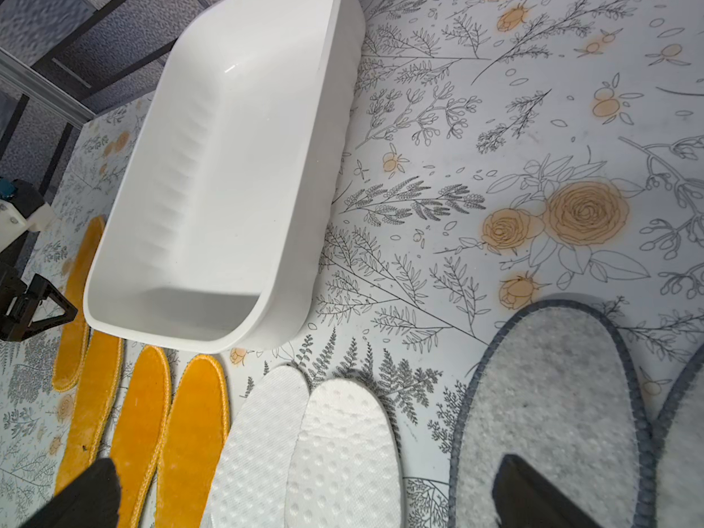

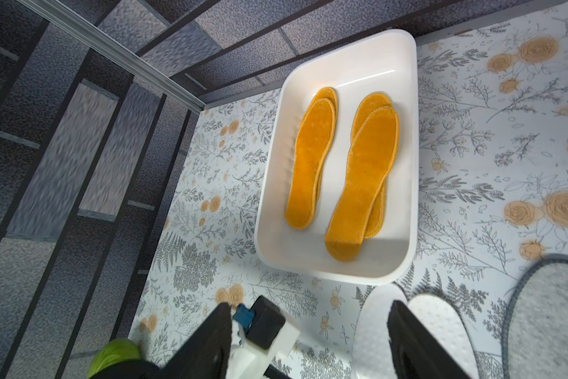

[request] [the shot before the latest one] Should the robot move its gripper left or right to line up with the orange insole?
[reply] Left
